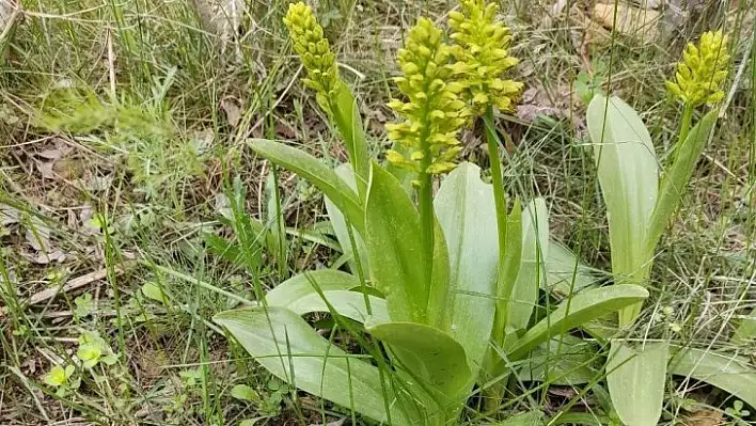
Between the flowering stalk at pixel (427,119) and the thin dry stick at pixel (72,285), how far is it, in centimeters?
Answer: Somewhere around 37.7 centimeters.
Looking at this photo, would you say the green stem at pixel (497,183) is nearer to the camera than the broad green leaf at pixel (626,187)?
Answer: yes
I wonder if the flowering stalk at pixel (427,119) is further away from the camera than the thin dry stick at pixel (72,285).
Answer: no
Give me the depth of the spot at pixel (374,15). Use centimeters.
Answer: The camera is 101.0 centimeters from the spot at pixel (374,15).
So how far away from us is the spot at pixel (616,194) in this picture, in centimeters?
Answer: Roughly 77.9 centimeters.
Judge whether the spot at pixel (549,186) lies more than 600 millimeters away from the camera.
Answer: yes
